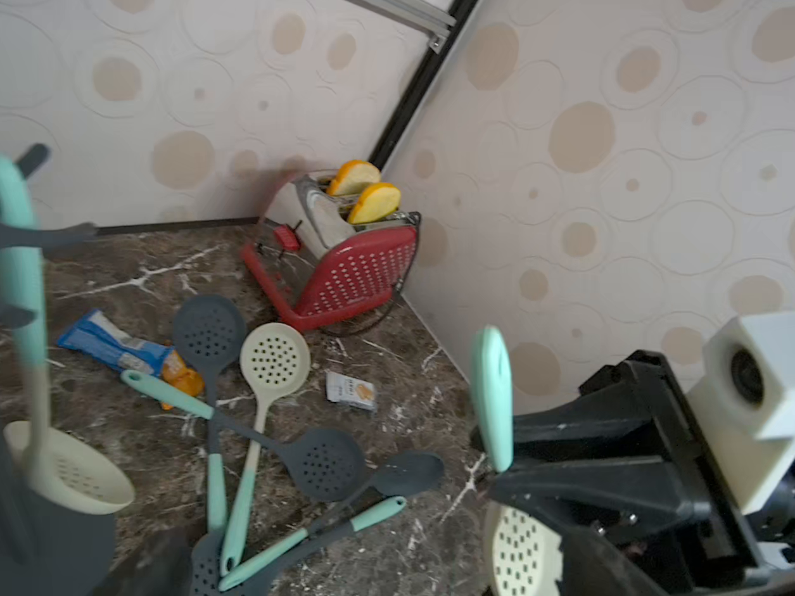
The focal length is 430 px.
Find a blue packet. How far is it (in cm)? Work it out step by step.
Location: (92, 336)
Edges: (72, 325), (162, 363)
Apparent size = √((162 - 72)² + (363 - 325)²) = 98 px
True size ≈ 11.7 cm
Distance from the camera = focal length × true size / apparent size = 430 × 11.7 / 98 = 51.3 cm
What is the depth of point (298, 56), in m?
0.684
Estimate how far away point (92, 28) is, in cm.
49.5
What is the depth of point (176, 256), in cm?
69.7
